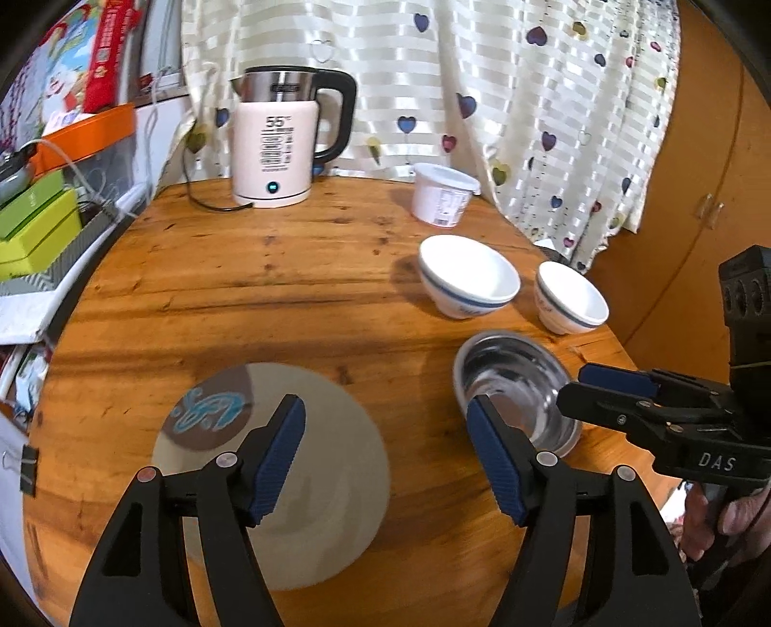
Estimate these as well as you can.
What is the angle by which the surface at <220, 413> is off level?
About 14 degrees.
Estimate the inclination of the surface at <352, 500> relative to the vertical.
About 76 degrees.
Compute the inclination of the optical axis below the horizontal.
About 42 degrees.
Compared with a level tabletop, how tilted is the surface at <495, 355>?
About 57 degrees.
